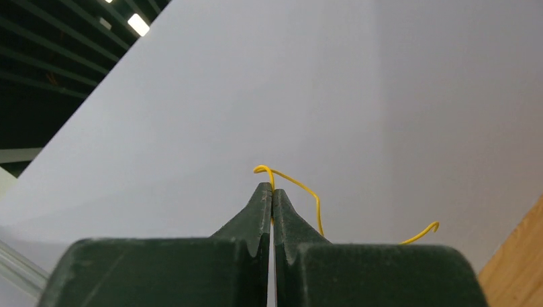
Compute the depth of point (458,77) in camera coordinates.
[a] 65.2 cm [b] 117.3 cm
a

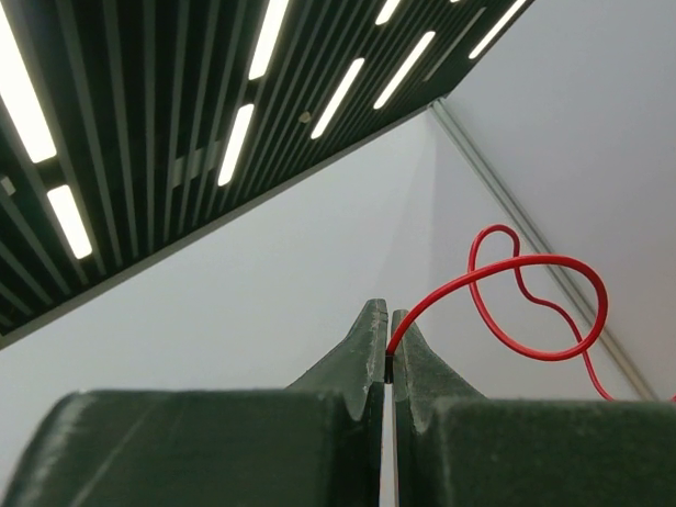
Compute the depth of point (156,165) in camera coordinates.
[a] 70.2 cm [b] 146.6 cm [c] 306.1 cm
c

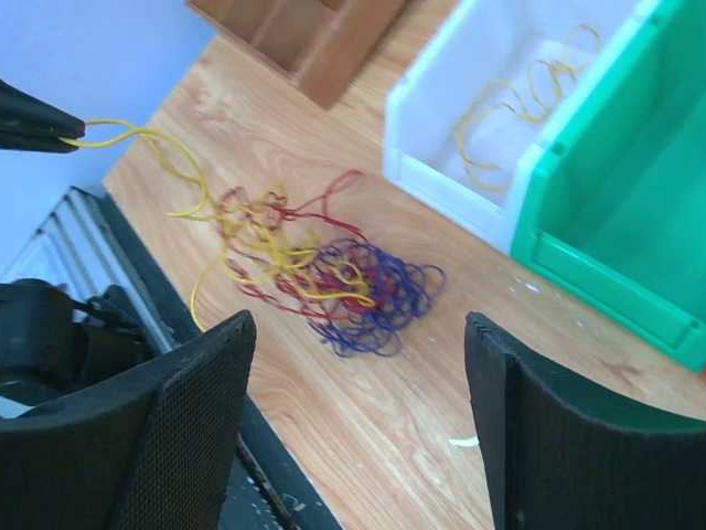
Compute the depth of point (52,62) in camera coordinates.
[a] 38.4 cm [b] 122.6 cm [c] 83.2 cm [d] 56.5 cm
d

